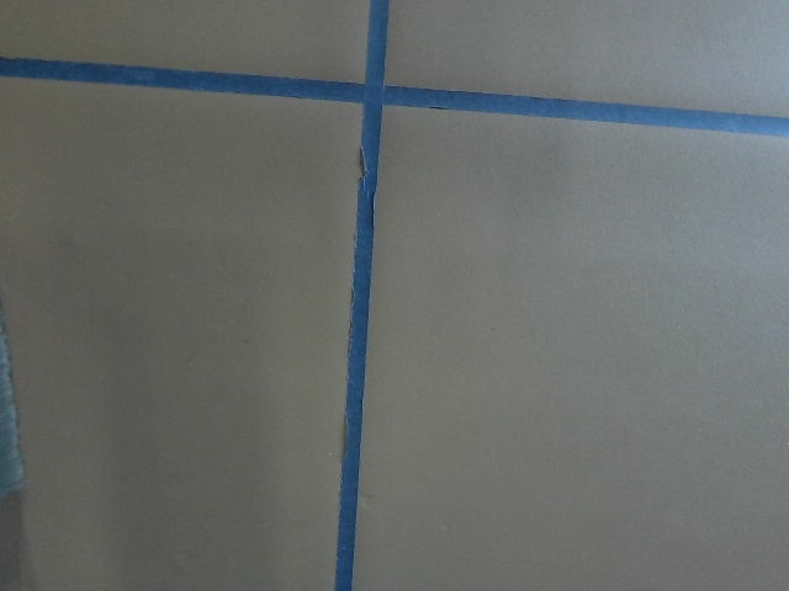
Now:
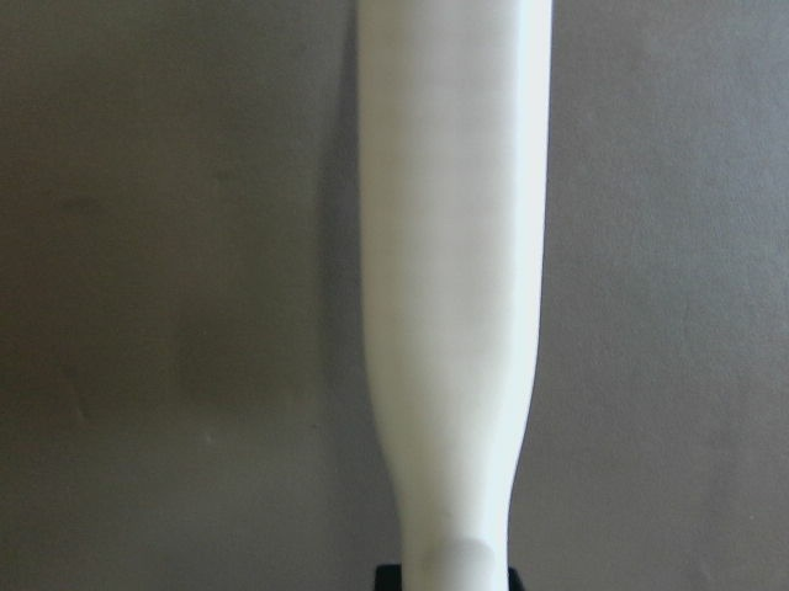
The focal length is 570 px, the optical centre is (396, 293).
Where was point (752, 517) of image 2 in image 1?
[208, 529]
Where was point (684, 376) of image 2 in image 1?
[143, 443]
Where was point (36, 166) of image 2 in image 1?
out of view
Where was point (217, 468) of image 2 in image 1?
out of view
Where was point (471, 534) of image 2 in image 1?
out of view
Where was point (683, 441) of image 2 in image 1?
[151, 484]
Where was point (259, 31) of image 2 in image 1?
out of view
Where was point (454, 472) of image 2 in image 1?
out of view
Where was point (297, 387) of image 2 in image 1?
out of view
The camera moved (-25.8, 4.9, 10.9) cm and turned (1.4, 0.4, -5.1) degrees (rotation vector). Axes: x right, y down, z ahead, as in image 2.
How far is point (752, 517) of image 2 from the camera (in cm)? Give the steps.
In image 1: (208, 529)
Lens distortion: small
Corrected for the turn = (208, 529) rotated by (-1.4, -0.4, 5.1) degrees = (181, 528)
Shift in x = 181 - 752 = -571 px
Pixels from centre = 181 - 396 = -215 px
Depth = (focal length * move right - pixels from centre * move ahead) / shift = (570 * (-25.8) - (-215) * 10.9) / (-571) = (-14706 - (-2343.5)) / (-571) = -12362.5 / (-571) = 21.7 cm
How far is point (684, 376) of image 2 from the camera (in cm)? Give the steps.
In image 1: (143, 443)
Lens distortion: small
Corrected for the turn = (143, 443) rotated by (-1.4, -0.4, 5.1) degrees = (124, 435)
Shift in x = 124 - 684 = -560 px
Pixels from centre = 124 - 396 = -272 px
Depth = (focal length * move right - pixels from centre * move ahead) / shift = (570 * (-25.8) - (-272) * 10.9) / (-560) = (-14706 - (-2964.8)) / (-560) = -11741.2 / (-560) = 21.0 cm
